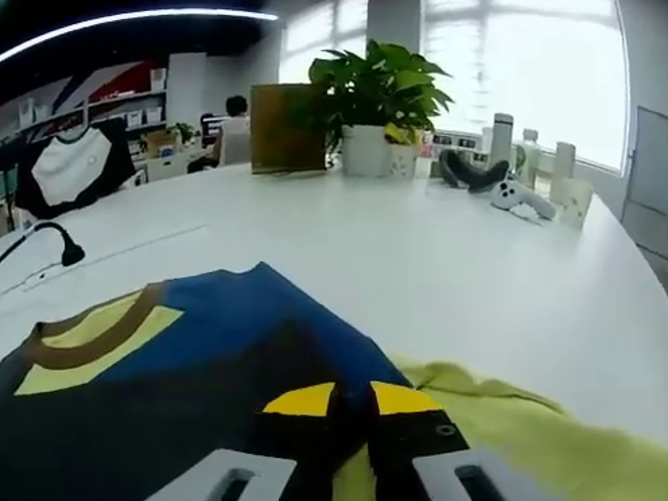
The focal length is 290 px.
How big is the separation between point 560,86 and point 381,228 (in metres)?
2.07

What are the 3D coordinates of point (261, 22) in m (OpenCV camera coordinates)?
(-1.182, -3.484, 3.186)

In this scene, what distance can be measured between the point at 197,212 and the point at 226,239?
0.504ft

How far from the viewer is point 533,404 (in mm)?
95

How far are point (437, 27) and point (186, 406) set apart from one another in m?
2.75

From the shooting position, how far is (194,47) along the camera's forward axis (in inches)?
138.47

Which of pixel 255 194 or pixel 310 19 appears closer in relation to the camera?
pixel 255 194

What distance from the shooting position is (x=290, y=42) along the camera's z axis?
3192 mm

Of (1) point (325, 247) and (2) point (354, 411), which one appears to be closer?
(2) point (354, 411)

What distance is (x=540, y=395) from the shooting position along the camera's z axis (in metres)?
0.10

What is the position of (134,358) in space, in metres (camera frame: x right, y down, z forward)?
(-0.119, 0.061, 0.126)

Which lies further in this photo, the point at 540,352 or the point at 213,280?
the point at 213,280

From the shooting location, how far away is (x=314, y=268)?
0.24 metres

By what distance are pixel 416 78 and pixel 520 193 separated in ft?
1.06

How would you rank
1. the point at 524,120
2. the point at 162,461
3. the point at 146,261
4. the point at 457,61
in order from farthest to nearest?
the point at 457,61 > the point at 524,120 > the point at 146,261 > the point at 162,461

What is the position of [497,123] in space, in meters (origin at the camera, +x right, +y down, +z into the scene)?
(0.478, -0.385, 0.678)

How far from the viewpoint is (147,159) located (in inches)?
85.80

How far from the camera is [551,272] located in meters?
0.23

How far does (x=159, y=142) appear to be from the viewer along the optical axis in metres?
2.25

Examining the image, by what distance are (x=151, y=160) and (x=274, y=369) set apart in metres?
2.76

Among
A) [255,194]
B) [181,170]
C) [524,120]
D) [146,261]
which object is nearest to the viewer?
[146,261]

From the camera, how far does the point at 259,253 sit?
26.6 centimetres

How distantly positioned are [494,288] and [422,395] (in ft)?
0.51
